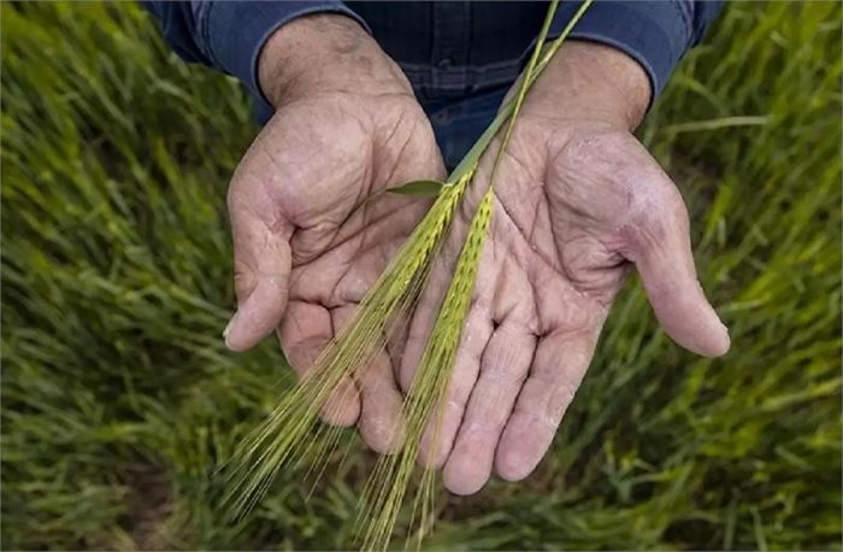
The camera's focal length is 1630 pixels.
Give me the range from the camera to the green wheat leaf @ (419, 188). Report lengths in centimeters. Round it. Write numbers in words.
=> Seventy-three centimetres.
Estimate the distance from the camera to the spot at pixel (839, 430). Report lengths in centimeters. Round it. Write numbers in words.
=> Ninety-three centimetres.
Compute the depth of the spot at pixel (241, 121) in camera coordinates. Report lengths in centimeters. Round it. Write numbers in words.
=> One hundred centimetres.
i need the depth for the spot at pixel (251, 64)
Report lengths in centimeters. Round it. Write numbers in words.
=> Seventy-nine centimetres.
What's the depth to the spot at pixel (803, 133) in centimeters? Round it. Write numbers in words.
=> Ninety-nine centimetres.
